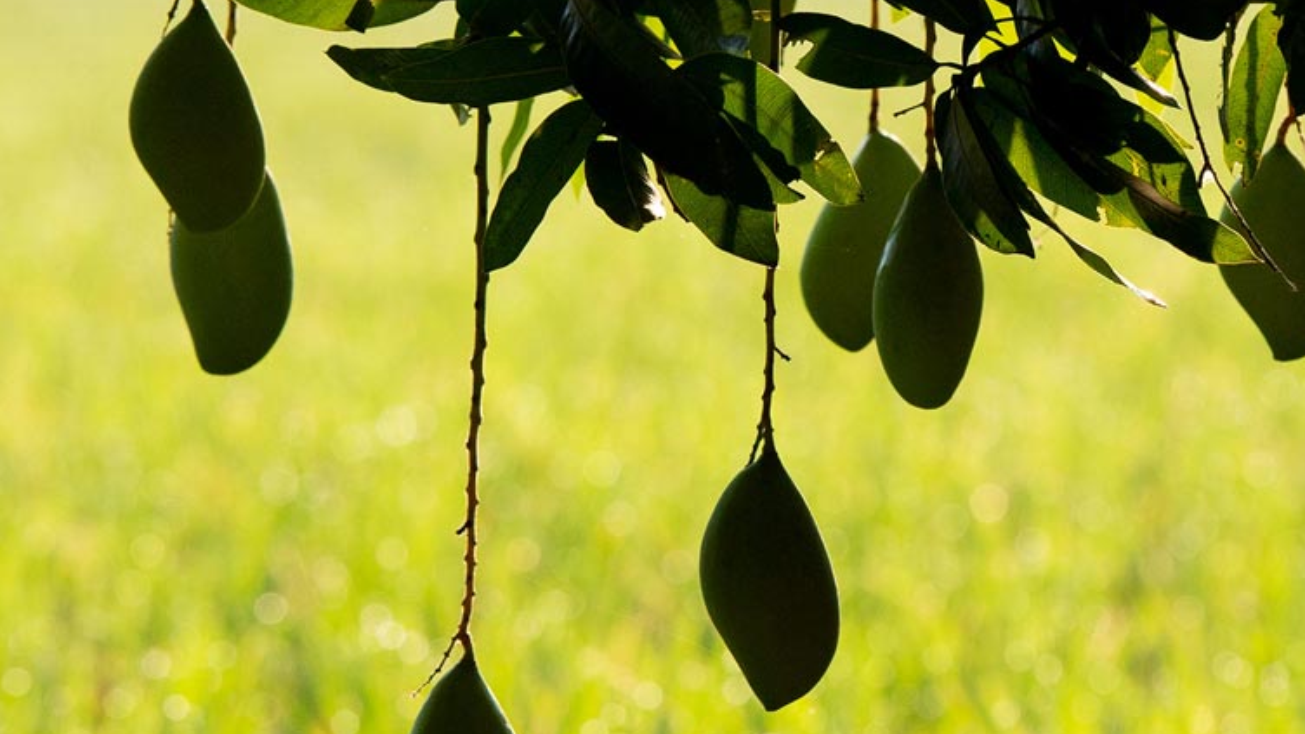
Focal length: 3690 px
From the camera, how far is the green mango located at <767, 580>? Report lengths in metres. 1.580
